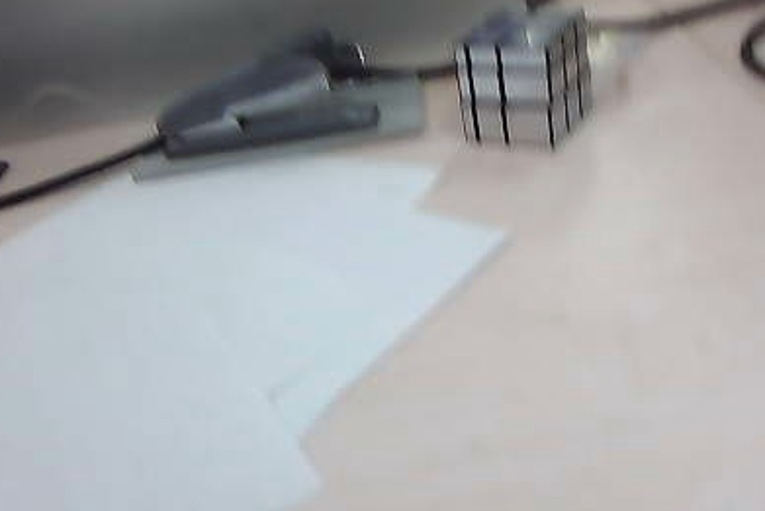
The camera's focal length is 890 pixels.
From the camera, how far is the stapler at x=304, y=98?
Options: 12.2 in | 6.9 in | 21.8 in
21.8 in
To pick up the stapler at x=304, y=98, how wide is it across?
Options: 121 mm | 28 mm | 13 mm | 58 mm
58 mm
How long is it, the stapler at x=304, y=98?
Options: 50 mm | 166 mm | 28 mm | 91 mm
166 mm
